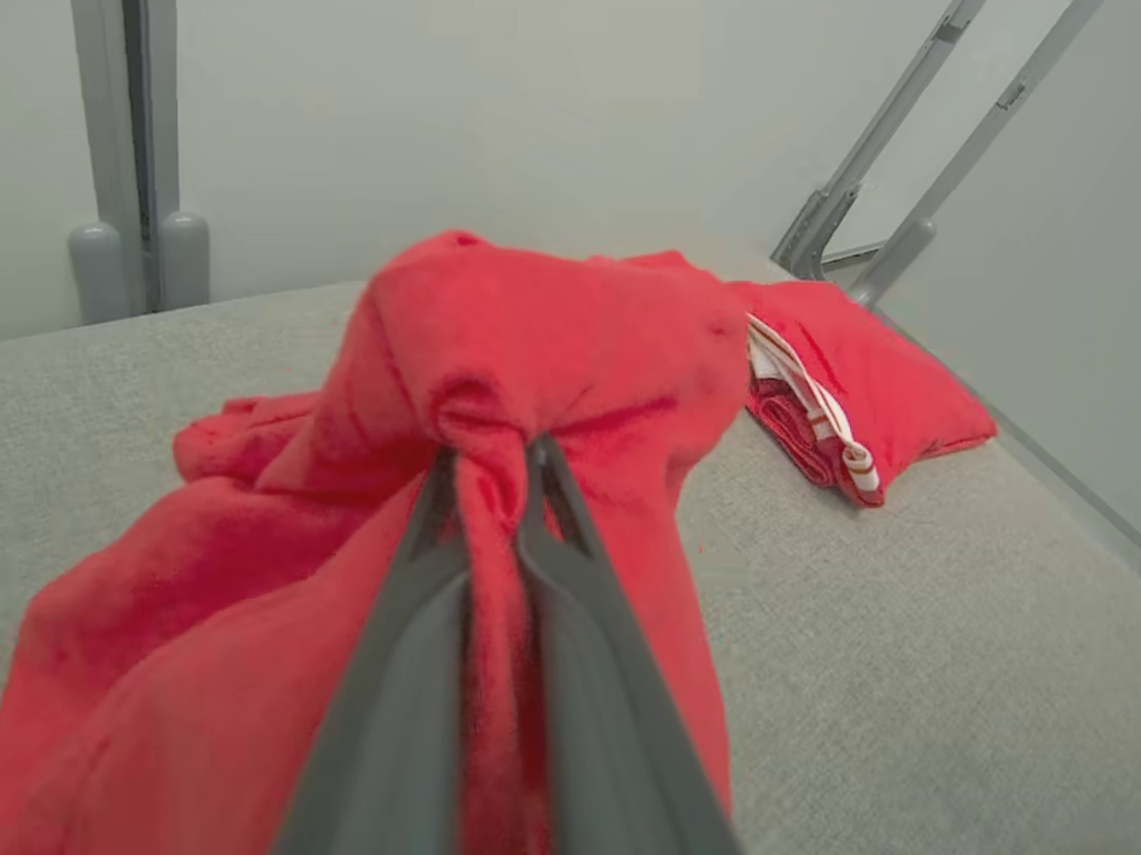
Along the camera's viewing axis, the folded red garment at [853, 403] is 16 in out.
